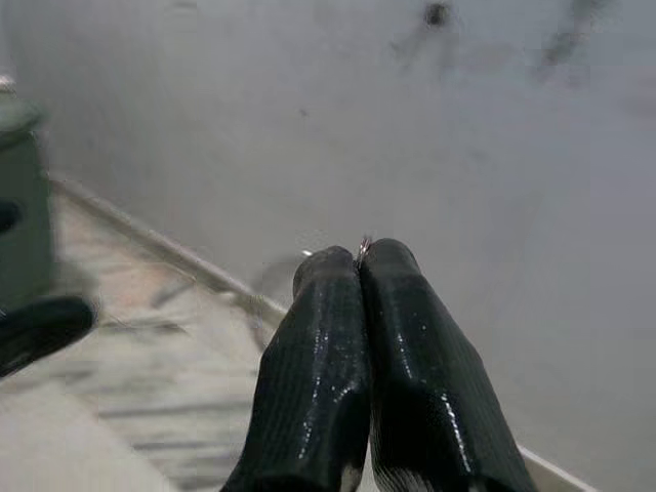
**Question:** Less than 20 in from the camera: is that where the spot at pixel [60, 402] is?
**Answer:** No

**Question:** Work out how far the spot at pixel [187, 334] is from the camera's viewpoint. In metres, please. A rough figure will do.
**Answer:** 1.14 m

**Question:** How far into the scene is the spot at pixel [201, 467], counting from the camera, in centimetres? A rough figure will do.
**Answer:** 86 cm

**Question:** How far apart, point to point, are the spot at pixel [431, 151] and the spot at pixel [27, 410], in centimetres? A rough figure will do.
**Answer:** 103 cm

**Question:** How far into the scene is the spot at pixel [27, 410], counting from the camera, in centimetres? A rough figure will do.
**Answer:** 91 cm

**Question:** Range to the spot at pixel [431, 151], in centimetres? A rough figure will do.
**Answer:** 85 cm

